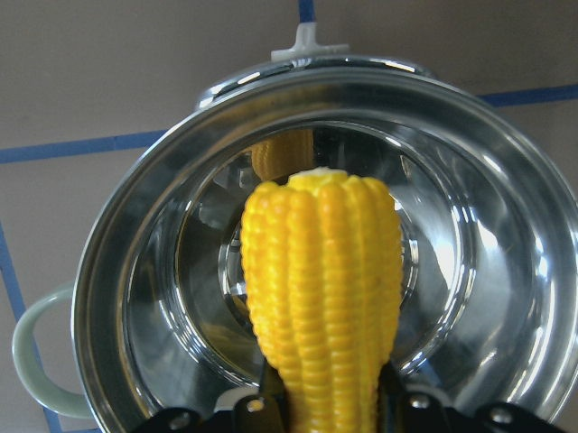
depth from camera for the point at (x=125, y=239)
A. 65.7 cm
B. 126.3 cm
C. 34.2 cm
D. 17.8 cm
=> D. 17.8 cm
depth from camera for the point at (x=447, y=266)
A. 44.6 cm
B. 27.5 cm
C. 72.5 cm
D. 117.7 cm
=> B. 27.5 cm
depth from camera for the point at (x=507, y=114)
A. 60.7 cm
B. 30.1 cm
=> B. 30.1 cm
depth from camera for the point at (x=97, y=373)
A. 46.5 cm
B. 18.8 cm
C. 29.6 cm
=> B. 18.8 cm
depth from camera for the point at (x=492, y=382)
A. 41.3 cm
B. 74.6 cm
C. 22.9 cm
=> C. 22.9 cm
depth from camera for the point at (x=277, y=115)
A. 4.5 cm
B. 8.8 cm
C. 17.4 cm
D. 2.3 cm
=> C. 17.4 cm
